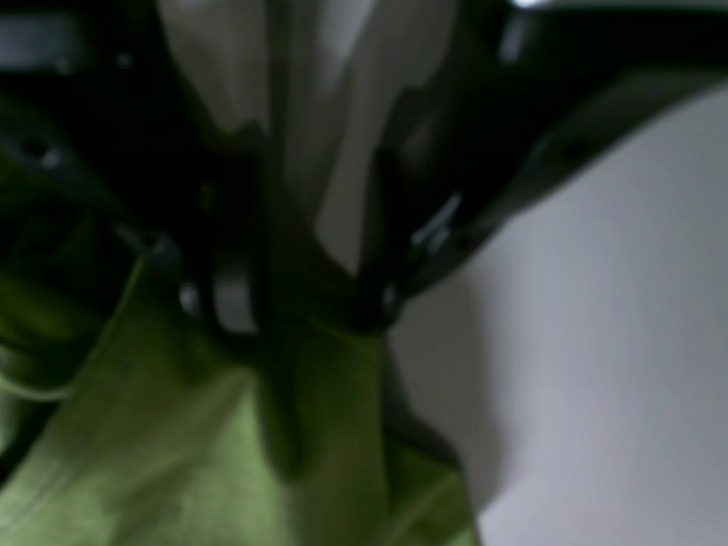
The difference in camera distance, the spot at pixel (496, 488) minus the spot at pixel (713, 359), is 22 mm.
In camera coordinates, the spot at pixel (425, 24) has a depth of 109 mm.
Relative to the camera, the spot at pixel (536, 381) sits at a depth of 113 mm.
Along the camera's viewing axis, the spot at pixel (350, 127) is 120 mm out.
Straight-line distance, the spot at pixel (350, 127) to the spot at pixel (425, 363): 69 mm.
